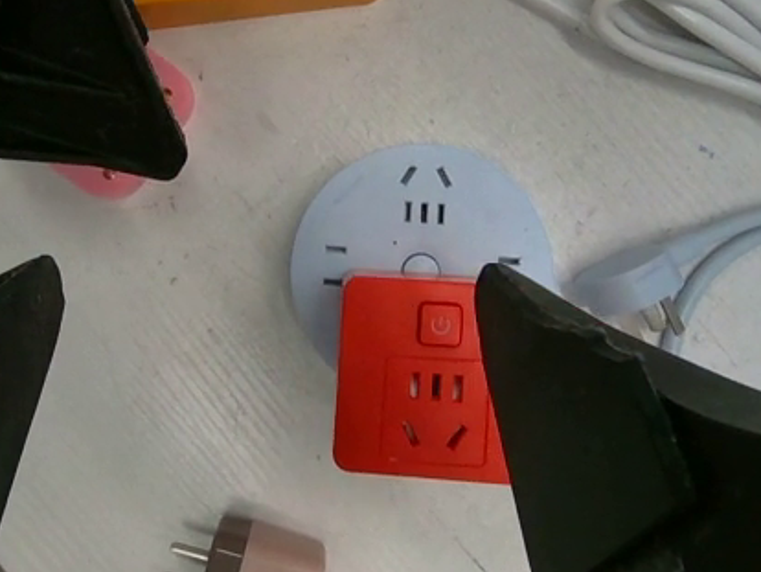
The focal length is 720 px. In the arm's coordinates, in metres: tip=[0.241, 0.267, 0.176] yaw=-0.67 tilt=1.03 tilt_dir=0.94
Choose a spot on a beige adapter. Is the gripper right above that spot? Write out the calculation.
Beige adapter: pixel (265, 571)
Spot straight below the gripper: (303, 290)
Gap right in the picture: about -0.013 m
Gap up in the picture: about -0.106 m
Picture right, in the arm's axes = (cos(yaw), sin(yaw)) = (cos(-0.67), sin(-0.67)) = (0.784, -0.621)
Picture up, in the arm's axes = (-sin(yaw), cos(yaw)) = (0.621, 0.784)
Move = gap right * picture right + gap up * picture up = -0.013 * (0.784, -0.621) + (-0.106) * (0.621, 0.784) = (-0.076, -0.075) m
Target = tip + move = (0.241, 0.267) + (-0.076, -0.075) = (0.165, 0.192) m
Length of the move = sqrt((-0.076)^2 + (-0.075)^2) = 0.107 m
Lined up (within 0.02 m)? 0.107 >= 0.02, so no
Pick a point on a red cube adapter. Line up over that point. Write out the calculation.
Red cube adapter: pixel (416, 418)
Spot straight below the gripper: (303, 290)
Gap right in the picture: about 0.038 m
Gap up in the picture: about -0.039 m
Picture right, in the arm's axes = (cos(yaw), sin(yaw)) = (cos(-0.67), sin(-0.67)) = (0.784, -0.621)
Picture up, in the arm's axes = (-sin(yaw), cos(yaw)) = (0.621, 0.784)
Move = gap right * picture right + gap up * picture up = 0.038 * (0.784, -0.621) + (-0.039) * (0.621, 0.784) = (0.006, -0.054) m
Target = tip + move = (0.241, 0.267) + (0.006, -0.054) = (0.247, 0.213) m
Length of the move = sqrt(0.006^2 + (-0.054)^2) = 0.054 m
Lined up to begin with (within 0.02 m)? 0.054 >= 0.02, so no
